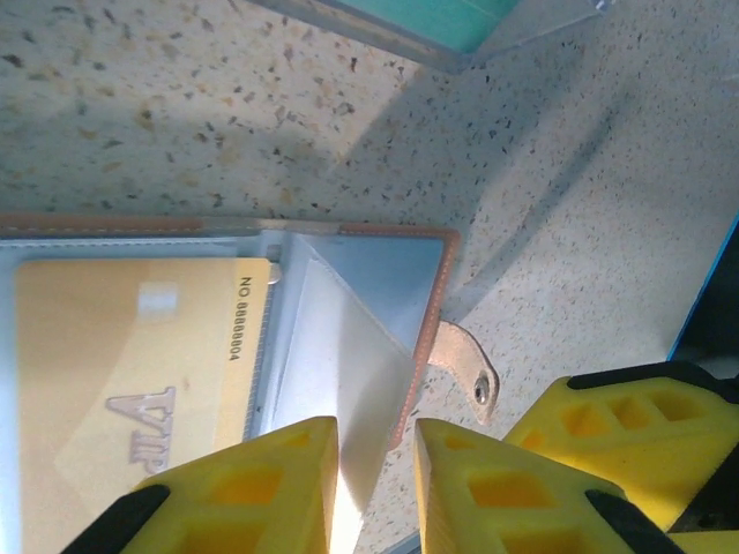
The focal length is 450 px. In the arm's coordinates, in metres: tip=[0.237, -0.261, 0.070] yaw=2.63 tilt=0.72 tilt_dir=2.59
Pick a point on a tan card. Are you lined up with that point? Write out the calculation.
Tan card: at (136, 349)
Spot straight below the gripper: (261, 335)
Offset right in the picture ≈ -0.031 m
Offset up in the picture ≈ 0.010 m, after correcting for the viewing angle (in raw pixels, the point is below the landing spot)
Picture right, in the arm's axes = (cos(yaw), sin(yaw)) = (cos(2.63), sin(2.63)) = (-0.872, 0.490)
Picture up, in the arm's axes = (-sin(yaw), cos(yaw)) = (-0.490, -0.872)
Move = offset right · picture right + offset up · picture up = -0.031 · (-0.872, 0.490) + 0.010 · (-0.490, -0.872) = (0.022, -0.024) m
Goal = tip + move = (0.237, -0.261) + (0.022, -0.024) = (0.259, -0.285) m
Length of the move = √(0.022² + (-0.024)²) = 0.033 m
Lined up (within 0.02 m)? 0.033 ≥ 0.02, so no
